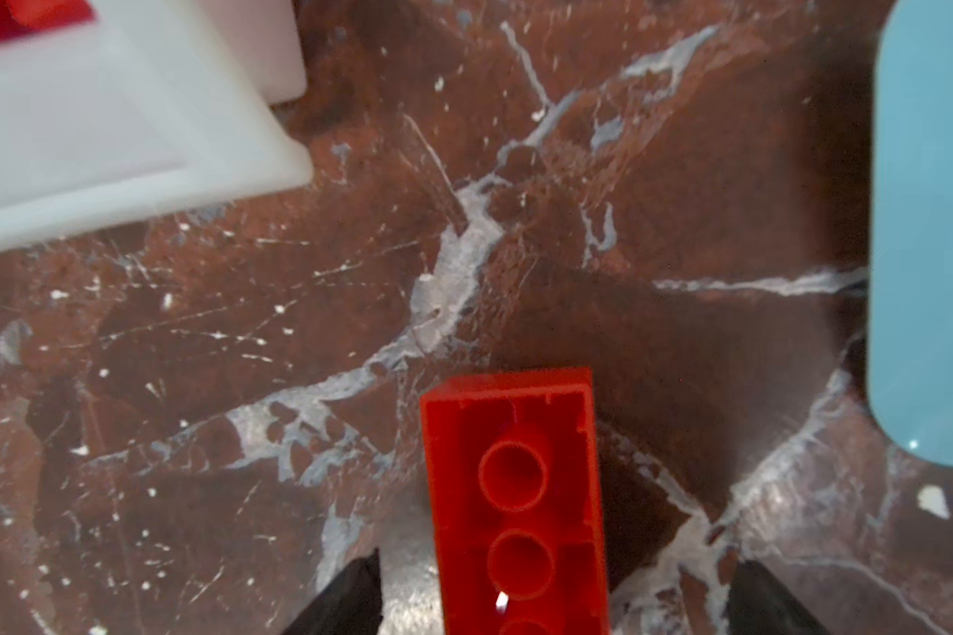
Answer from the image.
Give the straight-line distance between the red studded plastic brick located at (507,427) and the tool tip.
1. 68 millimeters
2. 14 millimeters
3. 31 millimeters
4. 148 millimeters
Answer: 3
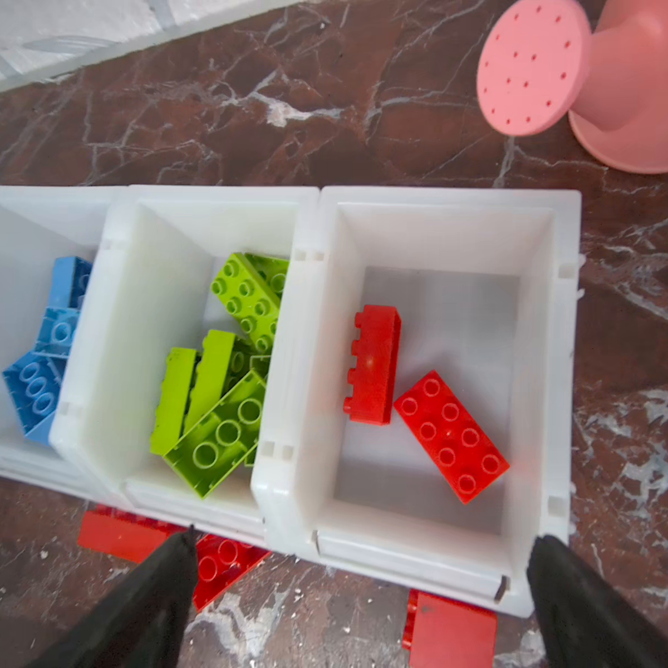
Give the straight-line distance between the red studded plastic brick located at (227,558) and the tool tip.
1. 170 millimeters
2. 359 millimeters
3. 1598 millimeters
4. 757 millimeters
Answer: 1
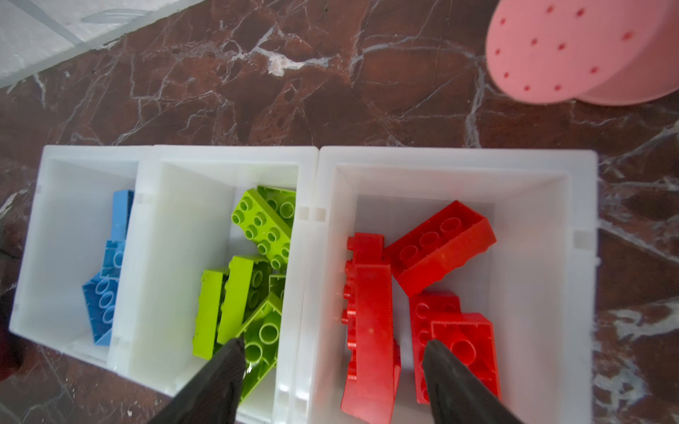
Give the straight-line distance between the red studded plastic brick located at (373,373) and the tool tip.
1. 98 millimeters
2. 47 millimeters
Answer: 2
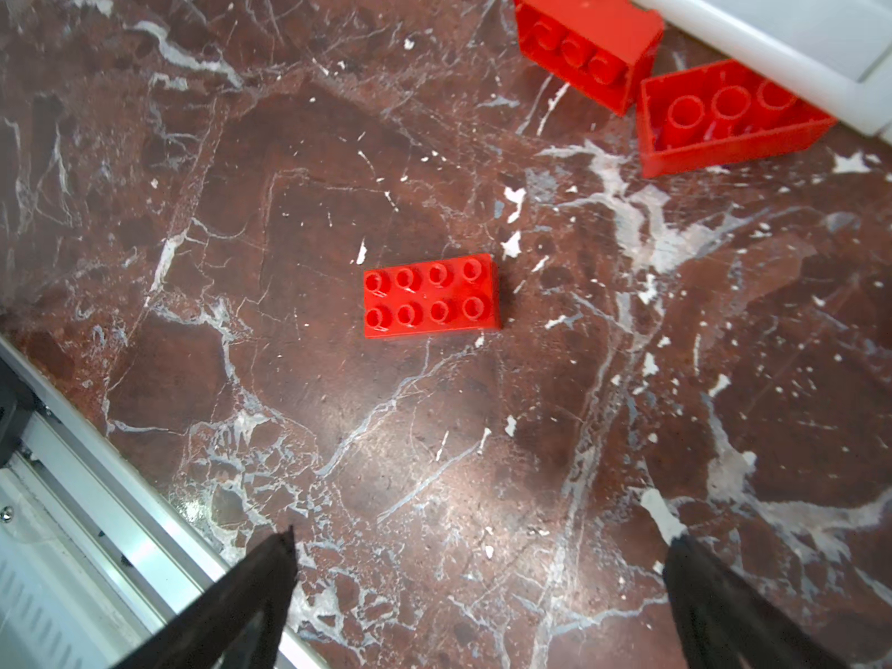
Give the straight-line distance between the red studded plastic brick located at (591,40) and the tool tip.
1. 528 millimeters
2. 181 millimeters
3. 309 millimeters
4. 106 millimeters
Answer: 2
